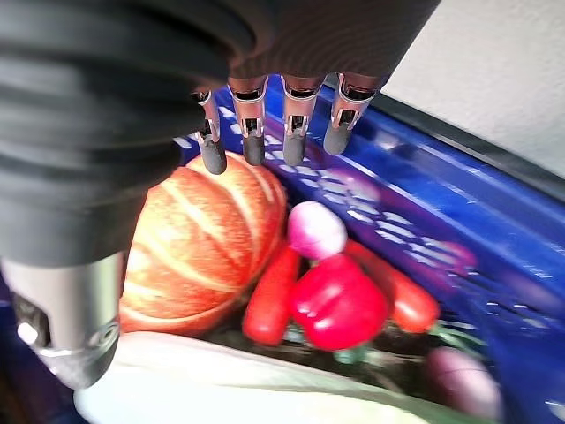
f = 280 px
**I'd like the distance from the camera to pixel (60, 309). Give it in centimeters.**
About 6.5 cm from the camera.

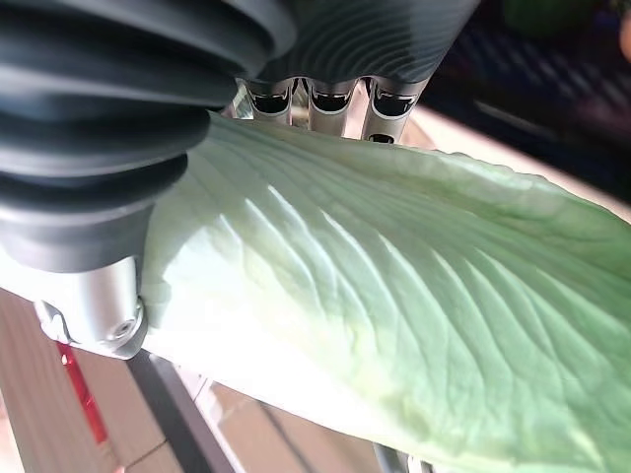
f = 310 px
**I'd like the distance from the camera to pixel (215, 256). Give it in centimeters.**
About 8.7 cm from the camera.

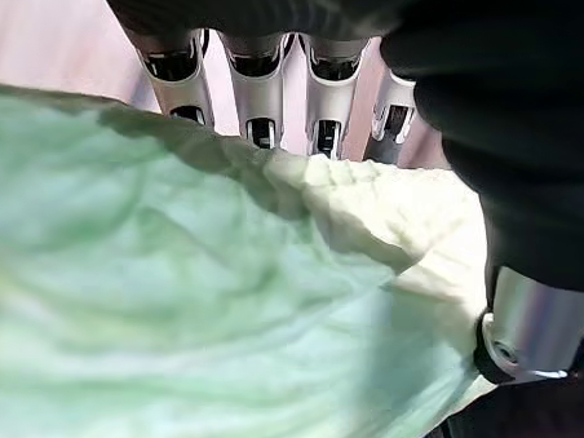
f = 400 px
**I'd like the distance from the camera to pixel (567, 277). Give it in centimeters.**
About 6.7 cm from the camera.

